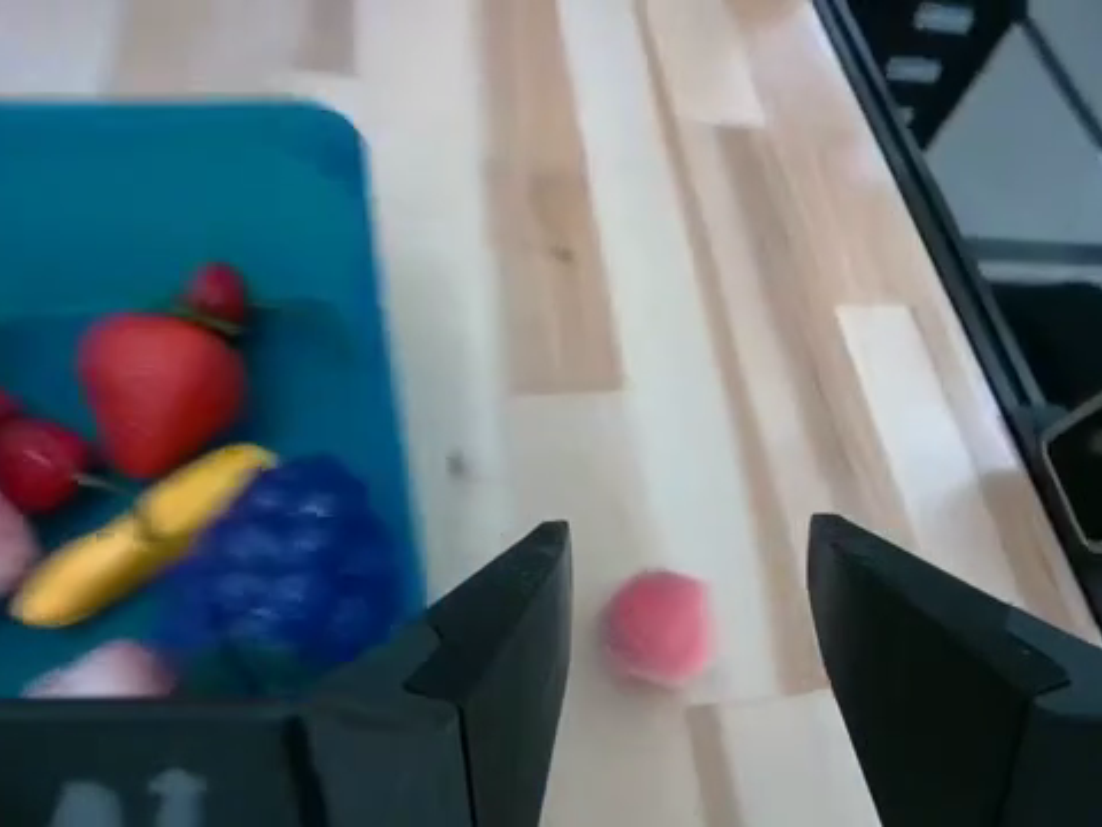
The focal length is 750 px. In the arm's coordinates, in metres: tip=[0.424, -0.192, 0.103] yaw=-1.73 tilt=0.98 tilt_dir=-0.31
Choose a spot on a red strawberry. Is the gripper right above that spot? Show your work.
Red strawberry: at (164, 380)
Going straight down, the gripper lands at: (570, 718)
Gap right in the picture ≈ -0.110 m
Gap up in the picture ≈ 0.065 m
Picture right, in the arm's axes = (cos(yaw), sin(yaw)) = (cos(-1.73), sin(-1.73)) = (-0.159, -0.987)
Picture up, in the arm's axes = (-sin(yaw), cos(yaw)) = (0.987, -0.159)
Move = gap right · picture right + gap up · picture up = -0.110 · (-0.159, -0.987) + 0.065 · (0.987, -0.159) = (0.082, 0.098) m
New position = tip + move = (0.424, -0.192) + (0.082, 0.098) = (0.506, -0.094) m
Distance to move = √(0.082² + 0.098²) = 0.128 m
Lined up (within 0.02 m)? 0.128 ≥ 0.02, so no
